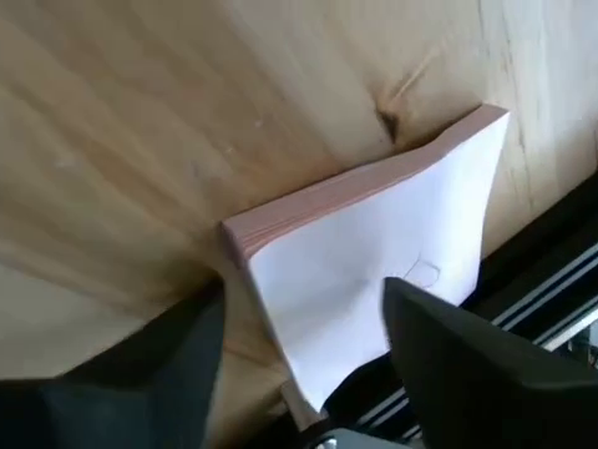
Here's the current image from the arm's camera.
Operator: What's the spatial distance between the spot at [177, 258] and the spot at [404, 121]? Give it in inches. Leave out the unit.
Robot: 2.4
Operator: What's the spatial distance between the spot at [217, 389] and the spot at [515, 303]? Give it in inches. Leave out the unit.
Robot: 4.5
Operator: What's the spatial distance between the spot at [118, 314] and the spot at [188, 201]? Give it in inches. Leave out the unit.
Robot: 1.3
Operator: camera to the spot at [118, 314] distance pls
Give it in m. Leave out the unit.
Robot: 0.092
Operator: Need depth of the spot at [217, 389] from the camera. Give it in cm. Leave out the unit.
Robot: 13.3
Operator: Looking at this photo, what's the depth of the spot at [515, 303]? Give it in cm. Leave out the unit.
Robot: 15.7
